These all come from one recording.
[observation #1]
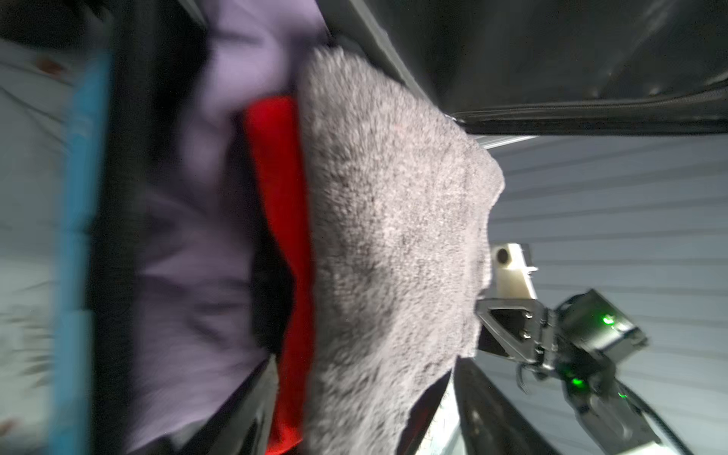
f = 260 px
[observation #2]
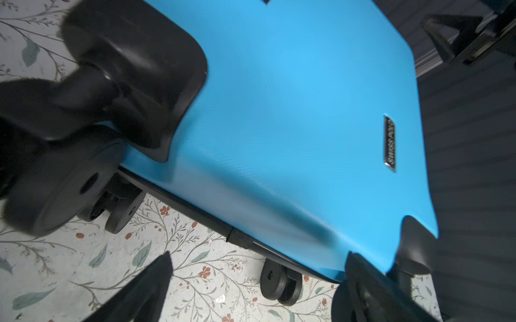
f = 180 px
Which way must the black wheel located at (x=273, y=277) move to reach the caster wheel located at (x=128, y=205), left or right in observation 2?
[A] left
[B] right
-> A
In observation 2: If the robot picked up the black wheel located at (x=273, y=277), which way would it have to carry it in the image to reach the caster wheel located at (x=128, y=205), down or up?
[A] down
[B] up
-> B
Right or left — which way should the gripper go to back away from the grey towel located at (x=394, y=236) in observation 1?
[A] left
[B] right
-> A
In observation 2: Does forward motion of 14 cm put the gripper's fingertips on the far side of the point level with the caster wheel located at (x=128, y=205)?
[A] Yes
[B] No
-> A
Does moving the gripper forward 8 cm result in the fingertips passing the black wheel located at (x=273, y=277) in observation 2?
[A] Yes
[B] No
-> B
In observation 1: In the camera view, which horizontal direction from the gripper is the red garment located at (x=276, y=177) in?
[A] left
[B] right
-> A
